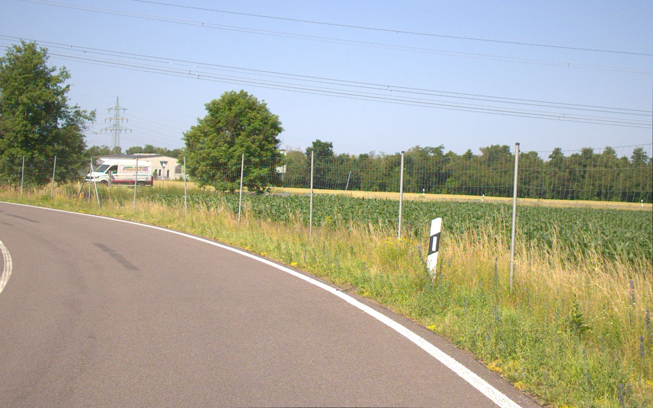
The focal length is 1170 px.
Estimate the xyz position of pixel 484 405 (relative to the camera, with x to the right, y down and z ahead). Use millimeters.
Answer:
(1096, 1393, 7958)

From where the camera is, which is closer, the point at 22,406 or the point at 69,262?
the point at 22,406

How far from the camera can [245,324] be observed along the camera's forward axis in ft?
40.7

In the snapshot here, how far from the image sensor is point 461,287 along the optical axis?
14.7m

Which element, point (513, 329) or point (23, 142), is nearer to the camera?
point (513, 329)

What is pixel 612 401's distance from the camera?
7743 millimetres

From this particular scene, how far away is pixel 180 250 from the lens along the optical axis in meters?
23.1

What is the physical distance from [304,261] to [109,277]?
3.39 meters

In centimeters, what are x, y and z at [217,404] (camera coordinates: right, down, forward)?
(-75, 143, 818)

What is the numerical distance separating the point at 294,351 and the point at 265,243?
12.9 m

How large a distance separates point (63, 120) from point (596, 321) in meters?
60.3

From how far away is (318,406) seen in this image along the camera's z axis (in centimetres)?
788

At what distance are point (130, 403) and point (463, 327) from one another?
169 inches

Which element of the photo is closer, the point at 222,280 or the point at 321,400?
the point at 321,400

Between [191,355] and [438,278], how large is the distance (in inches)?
207

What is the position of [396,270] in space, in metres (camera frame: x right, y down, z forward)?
(1.10, 1.07, 17.71)

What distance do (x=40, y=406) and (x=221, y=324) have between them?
443cm

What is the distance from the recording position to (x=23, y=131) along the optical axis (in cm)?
6812

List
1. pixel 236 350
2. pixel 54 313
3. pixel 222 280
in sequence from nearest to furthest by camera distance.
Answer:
pixel 236 350
pixel 54 313
pixel 222 280

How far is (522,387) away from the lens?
28.0 ft

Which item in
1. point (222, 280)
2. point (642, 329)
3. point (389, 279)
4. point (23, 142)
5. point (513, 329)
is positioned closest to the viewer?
point (642, 329)

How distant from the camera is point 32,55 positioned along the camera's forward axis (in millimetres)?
68450

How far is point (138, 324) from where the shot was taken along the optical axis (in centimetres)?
1231
